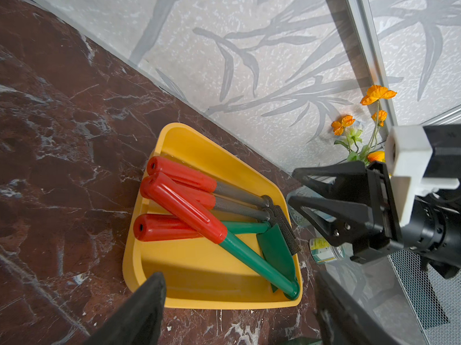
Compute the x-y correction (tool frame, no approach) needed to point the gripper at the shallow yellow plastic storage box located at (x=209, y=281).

5.0 cm to the left; 21.1 cm down

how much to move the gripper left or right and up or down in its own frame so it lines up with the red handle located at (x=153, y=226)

8.6 cm to the left; 4.5 cm down

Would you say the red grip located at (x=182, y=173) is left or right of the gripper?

Left

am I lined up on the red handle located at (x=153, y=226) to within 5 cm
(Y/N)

N

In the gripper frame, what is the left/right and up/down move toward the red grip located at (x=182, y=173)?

7.5 cm to the left; 3.0 cm down

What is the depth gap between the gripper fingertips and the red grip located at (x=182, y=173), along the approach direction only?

16.3 cm

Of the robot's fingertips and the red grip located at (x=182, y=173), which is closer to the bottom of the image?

The robot's fingertips

